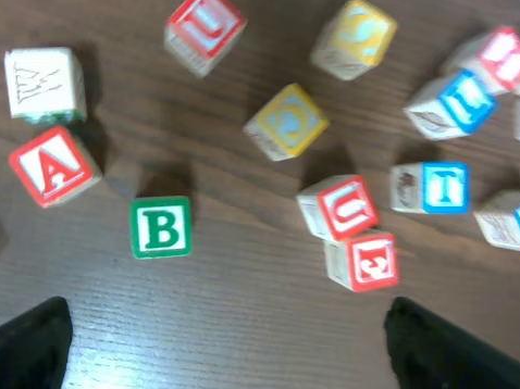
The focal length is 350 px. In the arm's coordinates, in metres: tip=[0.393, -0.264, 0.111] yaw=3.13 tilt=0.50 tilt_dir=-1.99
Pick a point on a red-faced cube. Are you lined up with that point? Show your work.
Red-faced cube: pixel (57, 171)
Going straight down, the gripper lands at: (186, 259)
Error right in the image ≈ -0.063 m
Error up in the image ≈ 0.043 m
Image right, in the arm's axes = (cos(yaw), sin(yaw)) = (cos(3.13), sin(3.13)) = (-1.000, 0.012)
Image up, in the arm's axes = (-sin(yaw), cos(yaw)) = (-0.012, -1.000)
Move = error right × image right + error up × image up = -0.063 × (-1.000, 0.012) + 0.043 × (-0.012, -1.000) = (0.062, -0.044) m
Goal = tip + move = (0.393, -0.264) + (0.062, -0.044) = (0.455, -0.308) m
Length of the move = √(0.062² + (-0.044)²) = 0.076 m
Lined up (within 0.02 m)? 0.076 ≥ 0.02, so no
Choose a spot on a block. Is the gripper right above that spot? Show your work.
Block: pixel (289, 122)
Going straight down, the gripper lands at: (186, 259)
Error right in the image ≈ 0.054 m
Error up in the image ≈ 0.073 m
Image right, in the arm's axes = (cos(yaw), sin(yaw)) = (cos(3.13), sin(3.13)) = (-1.000, 0.012)
Image up, in the arm's axes = (-sin(yaw), cos(yaw)) = (-0.012, -1.000)
Move = error right × image right + error up × image up = 0.054 × (-1.000, 0.012) + 0.073 × (-0.012, -1.000) = (-0.055, -0.072) m
Goal = tip + move = (0.393, -0.264) + (-0.055, -0.072) = (0.338, -0.336) m
Length of the move = √((-0.055)² + (-0.072)²) = 0.091 m
Lined up (within 0.02 m)? 0.091 ≥ 0.02, so no
